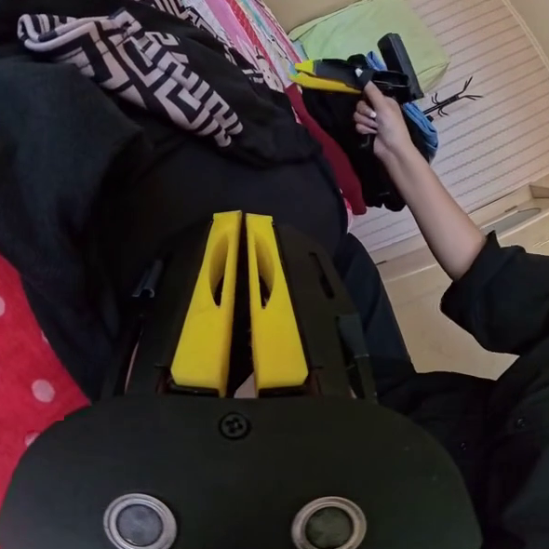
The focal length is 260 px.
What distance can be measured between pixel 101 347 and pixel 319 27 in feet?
8.664

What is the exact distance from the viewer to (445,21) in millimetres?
1392

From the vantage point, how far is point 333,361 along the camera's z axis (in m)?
0.072

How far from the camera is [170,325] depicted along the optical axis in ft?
0.244

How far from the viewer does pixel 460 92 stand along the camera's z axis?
164.1cm

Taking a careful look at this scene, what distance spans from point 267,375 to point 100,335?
6.1 cm

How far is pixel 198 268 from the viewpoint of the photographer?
9.2cm

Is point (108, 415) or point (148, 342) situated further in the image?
point (148, 342)

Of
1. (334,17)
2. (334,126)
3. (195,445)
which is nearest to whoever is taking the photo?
(195,445)

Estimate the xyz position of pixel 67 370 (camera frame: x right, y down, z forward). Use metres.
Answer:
(-0.072, 0.039, 0.074)

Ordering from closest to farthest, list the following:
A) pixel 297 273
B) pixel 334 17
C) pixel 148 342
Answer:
pixel 148 342 → pixel 297 273 → pixel 334 17

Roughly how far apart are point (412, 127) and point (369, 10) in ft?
7.143

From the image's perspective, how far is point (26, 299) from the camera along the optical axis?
0.067m

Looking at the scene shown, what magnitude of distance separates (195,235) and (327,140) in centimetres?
56.0

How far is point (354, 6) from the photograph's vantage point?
145.1 centimetres

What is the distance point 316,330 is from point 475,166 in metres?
2.746

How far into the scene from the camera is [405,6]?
1335 mm

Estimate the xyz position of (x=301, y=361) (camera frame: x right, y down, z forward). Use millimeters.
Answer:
(8, 24, 72)

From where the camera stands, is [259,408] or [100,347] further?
[100,347]

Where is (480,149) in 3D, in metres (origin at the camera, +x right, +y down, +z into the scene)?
(1.917, -1.004, 1.792)

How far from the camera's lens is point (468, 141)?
1817 mm

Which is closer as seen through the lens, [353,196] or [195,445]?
[195,445]

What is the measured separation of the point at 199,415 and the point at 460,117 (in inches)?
109.04
